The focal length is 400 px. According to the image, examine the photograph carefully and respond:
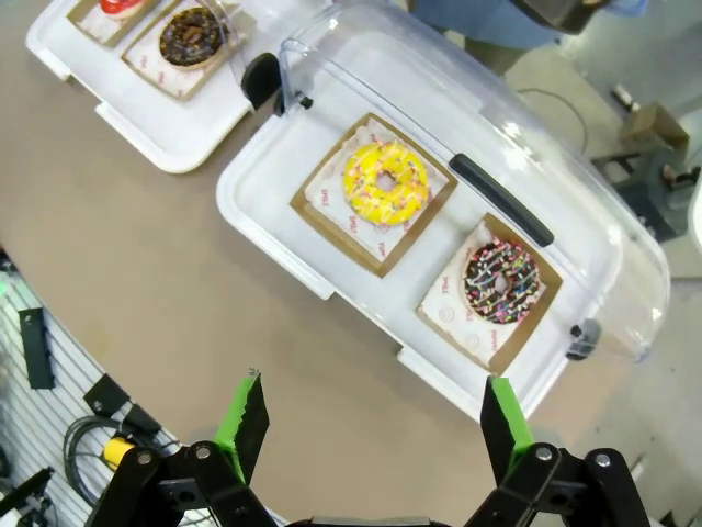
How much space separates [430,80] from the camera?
27.4 centimetres

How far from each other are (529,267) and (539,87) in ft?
4.38

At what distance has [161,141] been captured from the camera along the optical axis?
430 millimetres

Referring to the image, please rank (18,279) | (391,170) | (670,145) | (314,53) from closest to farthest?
(314,53) → (391,170) → (18,279) → (670,145)

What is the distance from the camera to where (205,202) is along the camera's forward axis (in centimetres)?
44.2

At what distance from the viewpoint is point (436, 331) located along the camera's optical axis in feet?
1.44

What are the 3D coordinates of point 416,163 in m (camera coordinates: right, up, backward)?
(0.071, 0.120, -0.424)

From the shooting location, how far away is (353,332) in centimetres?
44.9

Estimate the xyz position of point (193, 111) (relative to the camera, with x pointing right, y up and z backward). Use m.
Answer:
(-0.194, 0.197, -0.435)

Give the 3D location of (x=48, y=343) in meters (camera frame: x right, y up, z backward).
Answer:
(-0.547, -0.129, -0.563)

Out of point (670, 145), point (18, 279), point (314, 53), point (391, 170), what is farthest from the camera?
point (670, 145)

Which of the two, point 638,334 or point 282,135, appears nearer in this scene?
point 638,334

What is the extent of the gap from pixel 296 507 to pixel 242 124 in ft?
1.57

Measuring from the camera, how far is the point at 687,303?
1340mm

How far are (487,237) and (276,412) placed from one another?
0.32 metres

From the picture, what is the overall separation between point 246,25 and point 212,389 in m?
0.46

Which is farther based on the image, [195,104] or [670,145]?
[670,145]

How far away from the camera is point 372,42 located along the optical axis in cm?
27.2

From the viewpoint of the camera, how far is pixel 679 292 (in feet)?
4.39

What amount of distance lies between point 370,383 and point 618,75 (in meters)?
1.88

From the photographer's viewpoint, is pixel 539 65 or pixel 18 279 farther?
pixel 539 65

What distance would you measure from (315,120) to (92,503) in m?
0.76

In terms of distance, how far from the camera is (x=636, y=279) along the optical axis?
11.13 inches
